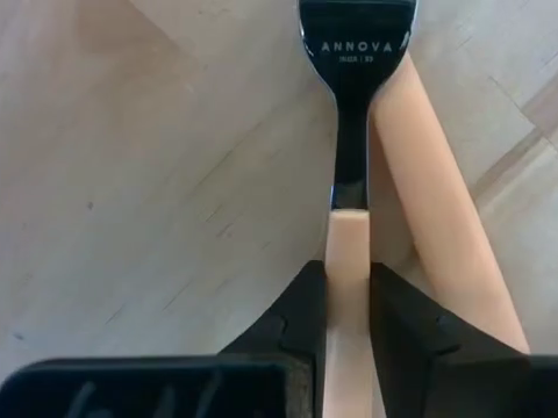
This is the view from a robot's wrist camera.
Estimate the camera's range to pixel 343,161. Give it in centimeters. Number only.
9.3
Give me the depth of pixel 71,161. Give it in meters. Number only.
0.110
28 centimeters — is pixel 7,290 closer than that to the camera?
Yep.
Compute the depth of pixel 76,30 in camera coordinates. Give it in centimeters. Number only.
9.9
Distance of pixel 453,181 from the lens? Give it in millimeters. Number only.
91
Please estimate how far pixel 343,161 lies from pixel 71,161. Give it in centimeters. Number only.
7.6
